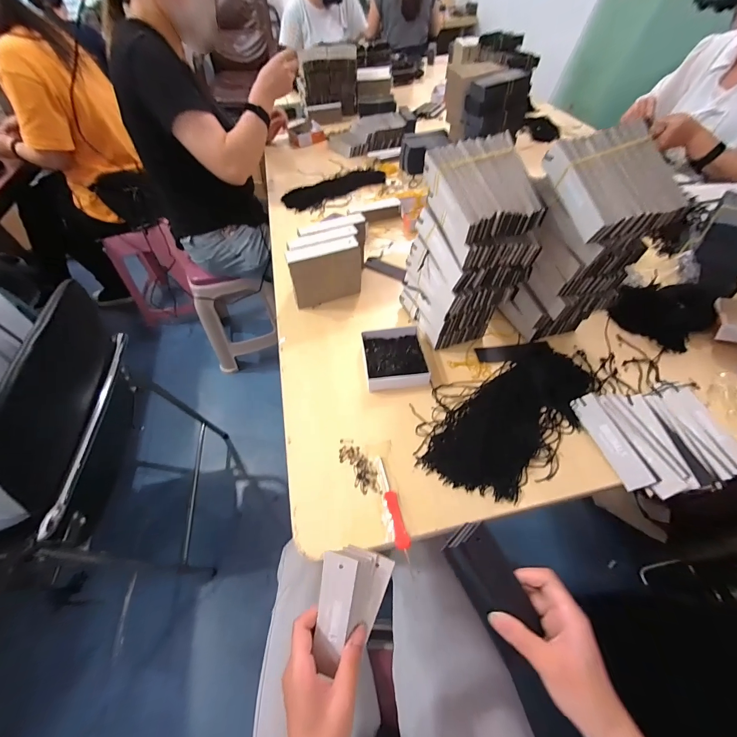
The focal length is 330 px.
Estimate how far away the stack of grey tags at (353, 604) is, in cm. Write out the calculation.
Opposite edges: (361, 548), (326, 676)
Physical size ≈ 13.1 cm
Apparent size = √((361 − 326)² + (676 − 548)²) = 133 px
Depth = focal length × physical size ÷ apparent size = 330 × 13.1 ÷ 133 = 32.5 cm
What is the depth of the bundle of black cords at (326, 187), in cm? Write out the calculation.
Opposite edges: (283, 205), (385, 173)
Physical size ≈ 29.3 cm
Apparent size = √((385 − 283)² + (205 − 173)²) = 107 px
Depth = focal length × physical size ÷ apparent size = 330 × 29.3 ÷ 107 = 90.4 cm
